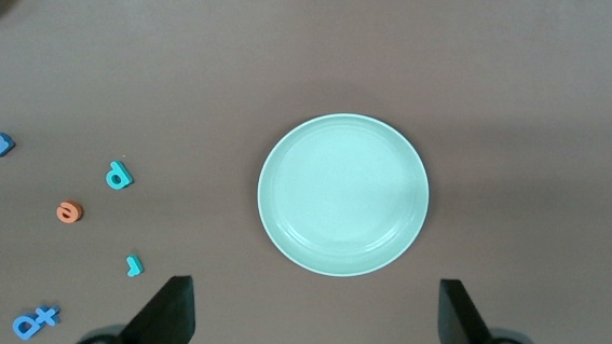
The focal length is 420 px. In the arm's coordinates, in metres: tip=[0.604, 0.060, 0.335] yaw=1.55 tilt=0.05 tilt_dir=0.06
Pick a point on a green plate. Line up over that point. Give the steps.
Green plate: pixel (343, 191)
Where the gripper would land: (334, 140)
Offset right in the image: about 0.010 m
Offset up in the image: about -0.063 m
Image right, in the arm's axes = (cos(yaw), sin(yaw)) = (cos(1.55), sin(1.55)) = (0.021, 1.000)
Image up, in the arm's axes = (-sin(yaw), cos(yaw)) = (-1.000, 0.021)
Move = offset right * image right + offset up * image up = 0.010 * (0.021, 1.000) + (-0.063) * (-1.000, 0.021) = (0.063, 0.009) m
New position = tip + move = (0.604, 0.060) + (0.063, 0.009) = (0.667, 0.069) m
Length of the move = sqrt(0.063^2 + 0.009^2) = 0.064 m
Lined up before moving (within 0.02 m)? 0.064 >= 0.02, so no
